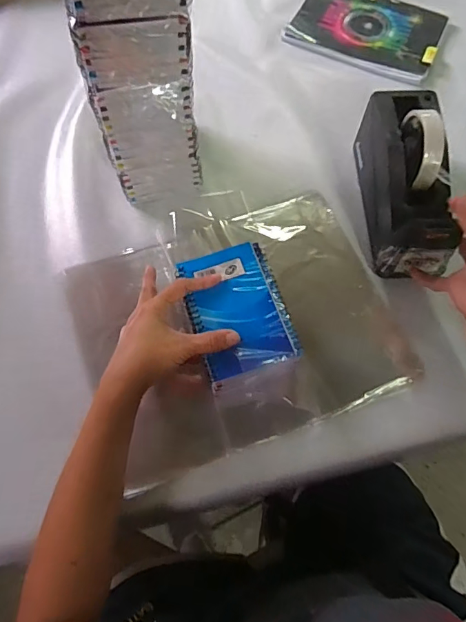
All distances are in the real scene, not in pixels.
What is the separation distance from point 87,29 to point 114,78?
48 mm

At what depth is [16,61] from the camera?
0.655 meters

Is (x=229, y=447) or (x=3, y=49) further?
(x=3, y=49)

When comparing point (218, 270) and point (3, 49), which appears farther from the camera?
point (3, 49)

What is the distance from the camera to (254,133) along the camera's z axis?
2.012 ft

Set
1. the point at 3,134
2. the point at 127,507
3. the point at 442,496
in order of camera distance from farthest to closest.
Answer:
the point at 442,496, the point at 3,134, the point at 127,507

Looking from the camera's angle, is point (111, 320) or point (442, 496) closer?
point (111, 320)

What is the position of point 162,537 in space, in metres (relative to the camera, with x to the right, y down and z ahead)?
(-0.164, 0.525, 1.035)

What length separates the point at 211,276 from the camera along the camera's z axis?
44.8 centimetres

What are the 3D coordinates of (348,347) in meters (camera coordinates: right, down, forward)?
(0.125, 0.039, 0.483)

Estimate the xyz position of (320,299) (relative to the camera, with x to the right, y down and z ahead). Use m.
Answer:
(0.100, -0.013, 0.514)

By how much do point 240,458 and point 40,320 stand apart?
0.263 m

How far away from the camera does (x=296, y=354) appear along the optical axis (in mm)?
429

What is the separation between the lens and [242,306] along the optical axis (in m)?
0.446

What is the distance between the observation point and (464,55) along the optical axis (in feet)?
2.157

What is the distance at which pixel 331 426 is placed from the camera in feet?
1.490

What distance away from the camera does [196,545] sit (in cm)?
107.6

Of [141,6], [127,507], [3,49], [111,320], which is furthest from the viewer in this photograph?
[3,49]

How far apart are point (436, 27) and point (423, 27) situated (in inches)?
0.75

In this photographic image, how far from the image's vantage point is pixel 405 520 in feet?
1.805

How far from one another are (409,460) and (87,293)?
109.7 centimetres

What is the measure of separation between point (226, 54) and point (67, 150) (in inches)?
10.60

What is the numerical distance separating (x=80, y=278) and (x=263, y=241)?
0.215 m
